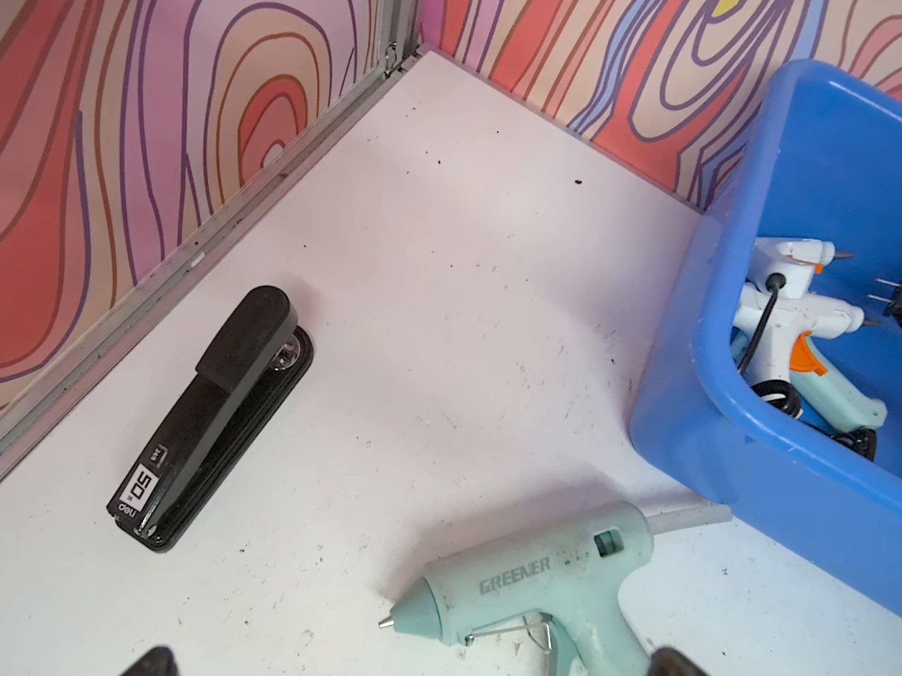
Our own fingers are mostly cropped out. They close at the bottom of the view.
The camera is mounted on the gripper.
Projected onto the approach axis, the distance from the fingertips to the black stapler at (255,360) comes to 18.7cm.
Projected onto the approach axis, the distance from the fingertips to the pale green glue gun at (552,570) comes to 13.7cm.
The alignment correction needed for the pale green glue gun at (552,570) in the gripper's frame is 8.0cm right and 11.0cm down.
